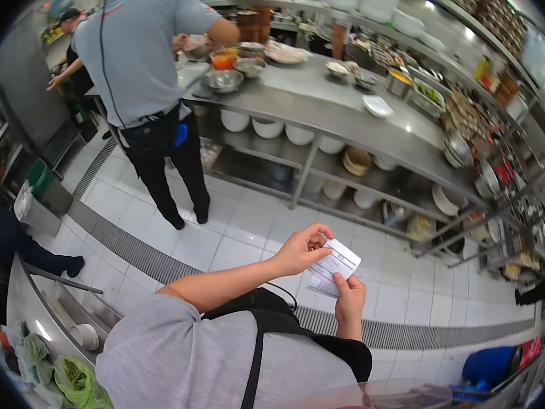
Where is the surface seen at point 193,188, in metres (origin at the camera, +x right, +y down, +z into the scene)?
(-0.488, -0.095, 1.224)

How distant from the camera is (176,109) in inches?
27.05

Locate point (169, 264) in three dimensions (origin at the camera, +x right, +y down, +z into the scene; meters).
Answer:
(-0.764, 0.447, 1.378)

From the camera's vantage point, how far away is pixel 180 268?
1377 millimetres

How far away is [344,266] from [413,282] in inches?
61.38

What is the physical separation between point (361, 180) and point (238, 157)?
1045mm

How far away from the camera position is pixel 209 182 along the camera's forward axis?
1.626 meters

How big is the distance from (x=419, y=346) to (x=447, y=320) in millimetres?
447

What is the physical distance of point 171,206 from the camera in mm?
1329

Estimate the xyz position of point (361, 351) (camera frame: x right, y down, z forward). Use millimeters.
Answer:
(133, 227, 242)

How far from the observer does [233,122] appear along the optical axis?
1.169m

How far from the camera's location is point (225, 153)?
1.869 metres

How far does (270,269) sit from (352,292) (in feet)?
0.525

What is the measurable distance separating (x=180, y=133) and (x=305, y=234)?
25.95 inches

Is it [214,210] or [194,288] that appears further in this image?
[214,210]

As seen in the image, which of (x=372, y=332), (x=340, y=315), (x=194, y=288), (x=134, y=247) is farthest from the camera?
(x=134, y=247)

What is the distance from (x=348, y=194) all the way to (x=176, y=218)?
1.253 m

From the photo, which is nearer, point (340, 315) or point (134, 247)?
point (340, 315)

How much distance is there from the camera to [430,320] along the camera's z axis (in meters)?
1.230

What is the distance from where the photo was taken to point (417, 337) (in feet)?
3.802

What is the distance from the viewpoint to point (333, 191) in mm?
1394

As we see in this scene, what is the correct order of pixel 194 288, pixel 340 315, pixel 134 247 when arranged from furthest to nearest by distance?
pixel 134 247
pixel 340 315
pixel 194 288
